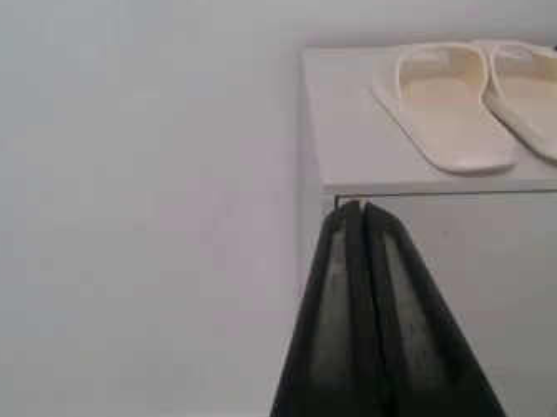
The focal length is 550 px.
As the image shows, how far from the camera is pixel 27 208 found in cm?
64.4

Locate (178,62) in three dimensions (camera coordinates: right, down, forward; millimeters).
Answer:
(-98, -145, 560)

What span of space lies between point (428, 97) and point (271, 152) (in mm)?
243

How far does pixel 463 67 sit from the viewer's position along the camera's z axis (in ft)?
1.38

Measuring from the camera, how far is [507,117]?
38.5 centimetres

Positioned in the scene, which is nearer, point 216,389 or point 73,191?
point 73,191

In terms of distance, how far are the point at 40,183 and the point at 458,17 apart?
0.48 meters

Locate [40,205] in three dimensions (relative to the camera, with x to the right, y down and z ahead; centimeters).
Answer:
(-27.1, -0.3, 64.4)

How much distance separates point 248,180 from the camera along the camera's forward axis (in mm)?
634

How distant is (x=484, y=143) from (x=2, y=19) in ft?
1.48

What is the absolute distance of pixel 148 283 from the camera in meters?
0.71

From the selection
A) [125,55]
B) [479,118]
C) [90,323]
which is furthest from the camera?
[90,323]

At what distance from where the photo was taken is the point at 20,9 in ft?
1.74

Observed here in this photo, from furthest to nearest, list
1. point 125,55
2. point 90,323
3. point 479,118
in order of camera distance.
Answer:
point 90,323, point 125,55, point 479,118

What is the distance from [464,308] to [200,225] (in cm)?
35.8

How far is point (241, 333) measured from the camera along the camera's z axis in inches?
30.32

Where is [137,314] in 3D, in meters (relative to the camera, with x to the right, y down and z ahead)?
(-0.190, 0.145, 0.744)

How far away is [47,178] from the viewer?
625mm

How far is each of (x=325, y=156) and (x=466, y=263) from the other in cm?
12.7

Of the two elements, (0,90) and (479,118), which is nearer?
(479,118)

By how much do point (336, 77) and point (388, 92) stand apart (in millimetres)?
77

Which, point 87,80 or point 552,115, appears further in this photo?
point 87,80

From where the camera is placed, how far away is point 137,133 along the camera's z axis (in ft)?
1.97
